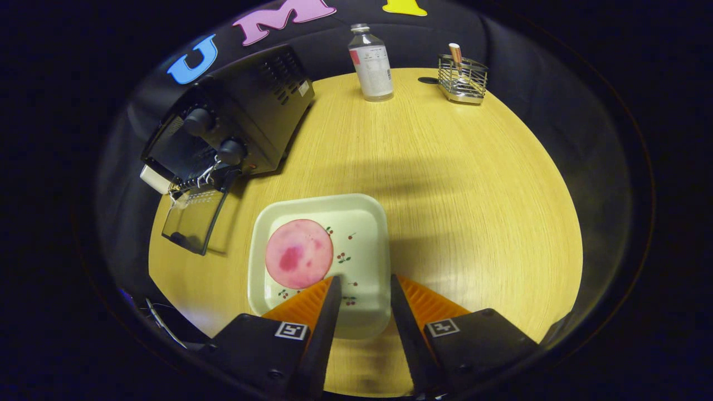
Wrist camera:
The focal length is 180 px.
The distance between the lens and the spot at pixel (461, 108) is 0.24 m.
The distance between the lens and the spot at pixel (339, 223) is 0.19 m.
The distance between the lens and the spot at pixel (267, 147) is 0.20 m.
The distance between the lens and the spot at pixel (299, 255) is 0.18 m.
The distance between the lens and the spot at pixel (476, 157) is 0.19 m.
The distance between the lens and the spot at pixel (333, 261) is 0.17 m.
